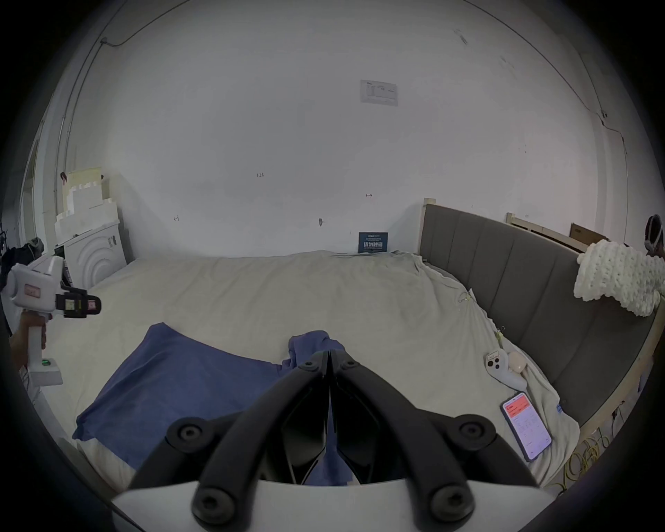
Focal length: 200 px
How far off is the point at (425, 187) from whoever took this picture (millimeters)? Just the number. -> 1049
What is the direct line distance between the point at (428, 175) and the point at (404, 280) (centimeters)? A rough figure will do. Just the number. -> 72
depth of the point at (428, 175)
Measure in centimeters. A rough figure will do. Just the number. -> 102
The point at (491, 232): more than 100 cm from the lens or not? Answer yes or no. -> no
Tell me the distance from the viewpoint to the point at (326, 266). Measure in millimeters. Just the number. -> 933
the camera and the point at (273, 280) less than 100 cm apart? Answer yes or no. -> yes
